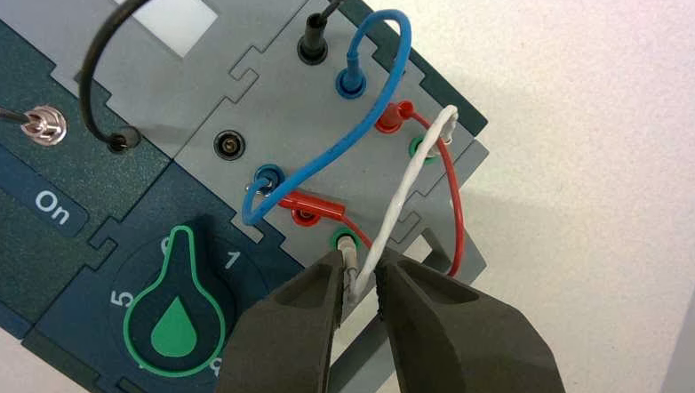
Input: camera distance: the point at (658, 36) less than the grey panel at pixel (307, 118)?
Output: no
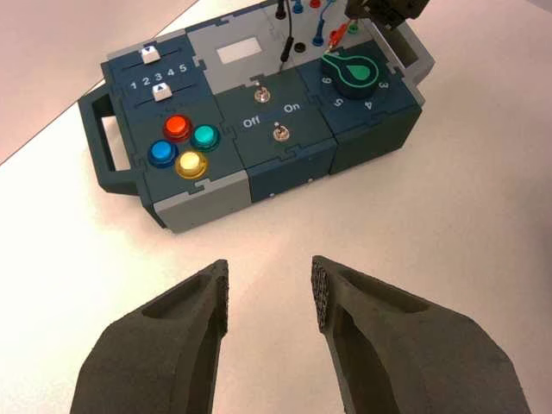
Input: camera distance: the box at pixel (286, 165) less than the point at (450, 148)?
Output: yes
